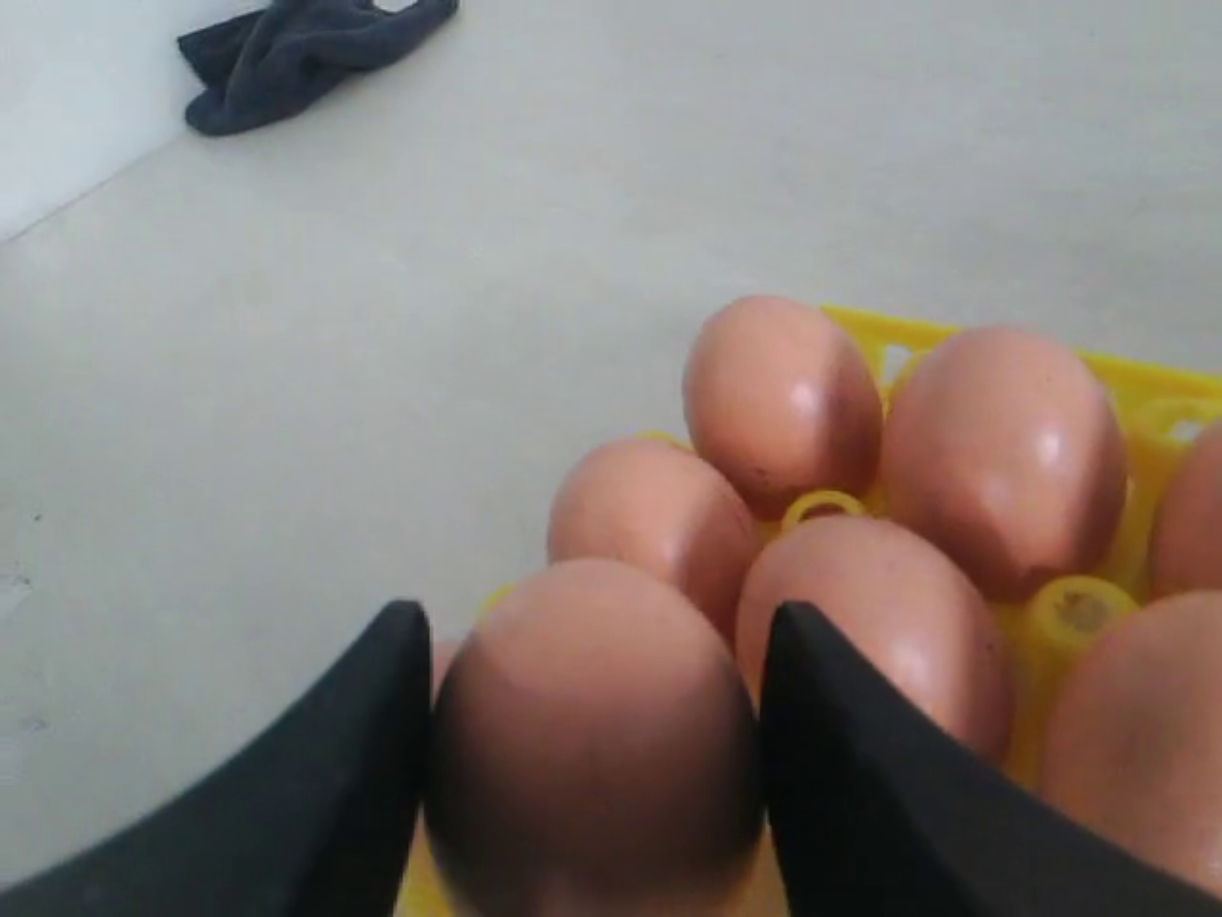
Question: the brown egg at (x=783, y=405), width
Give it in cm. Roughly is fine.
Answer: roughly 4 cm

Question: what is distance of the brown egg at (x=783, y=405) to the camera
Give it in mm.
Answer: roughly 189 mm

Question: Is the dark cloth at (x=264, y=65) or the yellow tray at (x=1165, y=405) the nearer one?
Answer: the yellow tray

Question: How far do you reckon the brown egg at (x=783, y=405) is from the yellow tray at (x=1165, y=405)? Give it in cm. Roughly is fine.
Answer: roughly 7 cm

